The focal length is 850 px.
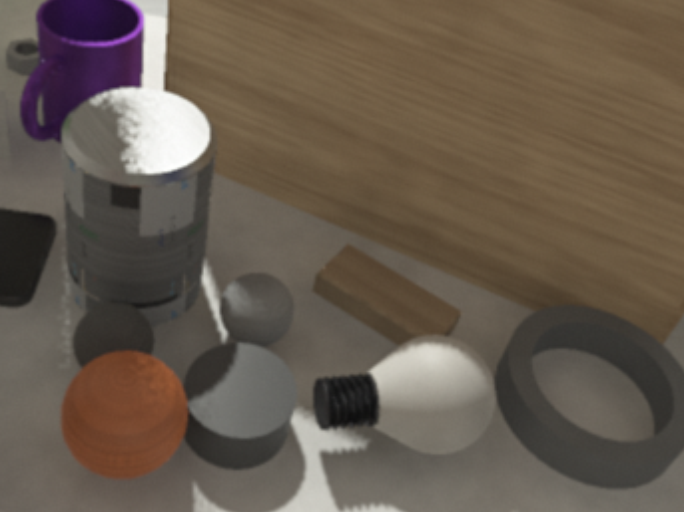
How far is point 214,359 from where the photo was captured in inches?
16.40

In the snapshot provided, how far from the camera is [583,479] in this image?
440mm

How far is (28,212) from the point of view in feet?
1.600

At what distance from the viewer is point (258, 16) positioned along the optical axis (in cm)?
46.6

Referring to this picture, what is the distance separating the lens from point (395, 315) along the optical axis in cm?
47.4

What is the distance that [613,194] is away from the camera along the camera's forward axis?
1.480ft

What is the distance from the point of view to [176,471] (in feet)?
1.319

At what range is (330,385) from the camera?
0.406m

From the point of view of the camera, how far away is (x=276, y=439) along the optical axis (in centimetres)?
40.4
